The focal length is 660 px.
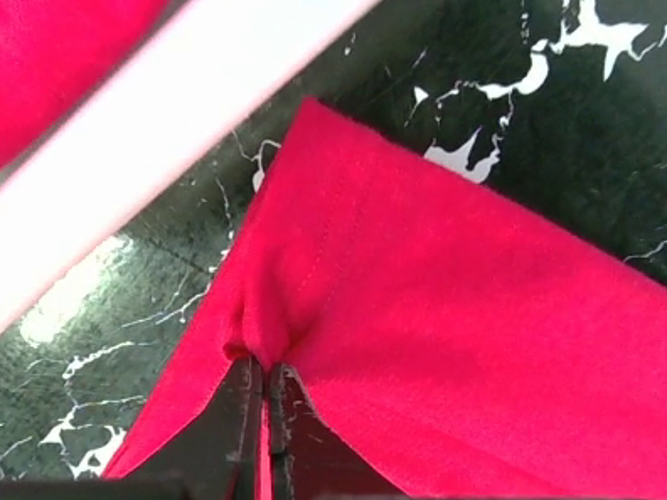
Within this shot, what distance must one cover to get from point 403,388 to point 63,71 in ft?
0.346

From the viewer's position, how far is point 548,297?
0.501ft

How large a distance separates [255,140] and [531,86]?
0.073 m

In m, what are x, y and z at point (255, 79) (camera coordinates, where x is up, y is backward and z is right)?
(0.019, -0.076, -0.009)

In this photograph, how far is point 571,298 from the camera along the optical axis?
154 mm

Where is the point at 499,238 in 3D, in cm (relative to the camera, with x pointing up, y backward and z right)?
(0.2, -15.1, 3.7)

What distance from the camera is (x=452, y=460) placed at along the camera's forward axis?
0.548 ft

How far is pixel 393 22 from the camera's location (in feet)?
0.571

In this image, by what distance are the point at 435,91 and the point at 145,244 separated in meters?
0.092

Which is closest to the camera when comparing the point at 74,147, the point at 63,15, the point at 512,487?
the point at 74,147

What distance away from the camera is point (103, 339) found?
19.8cm

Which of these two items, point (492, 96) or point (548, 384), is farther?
point (492, 96)

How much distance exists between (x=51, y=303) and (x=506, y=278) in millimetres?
135

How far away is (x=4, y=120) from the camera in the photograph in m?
0.144

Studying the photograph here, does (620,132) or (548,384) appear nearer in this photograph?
(548,384)

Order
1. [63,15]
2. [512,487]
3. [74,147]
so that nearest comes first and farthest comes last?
[74,147] → [63,15] → [512,487]

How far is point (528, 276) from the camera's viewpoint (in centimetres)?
15.2

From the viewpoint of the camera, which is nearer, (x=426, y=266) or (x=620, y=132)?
(x=426, y=266)

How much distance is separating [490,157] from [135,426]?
132 mm

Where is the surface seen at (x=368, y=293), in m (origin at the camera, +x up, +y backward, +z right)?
(-0.010, -0.150, 0.008)

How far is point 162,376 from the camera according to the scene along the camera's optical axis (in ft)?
0.640

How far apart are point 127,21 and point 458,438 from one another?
0.125m

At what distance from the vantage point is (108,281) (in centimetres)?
19.4
